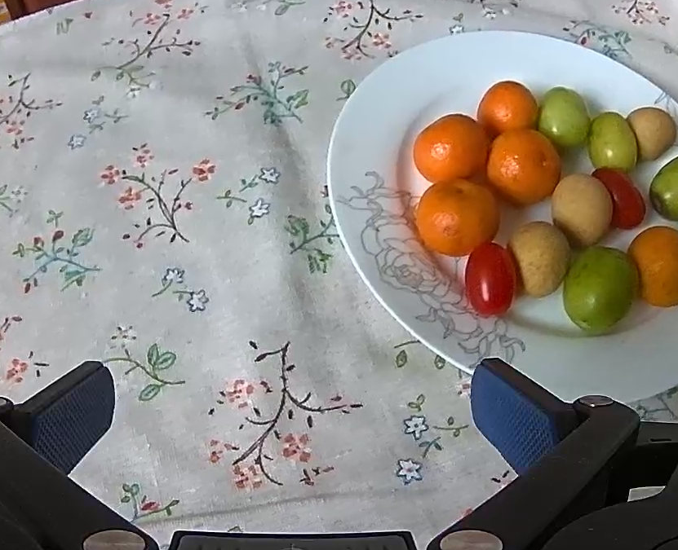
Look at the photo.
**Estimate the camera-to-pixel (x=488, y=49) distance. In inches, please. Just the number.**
12.0

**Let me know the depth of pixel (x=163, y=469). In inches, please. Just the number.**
8.1

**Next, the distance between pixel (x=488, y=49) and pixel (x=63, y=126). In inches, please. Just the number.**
9.0

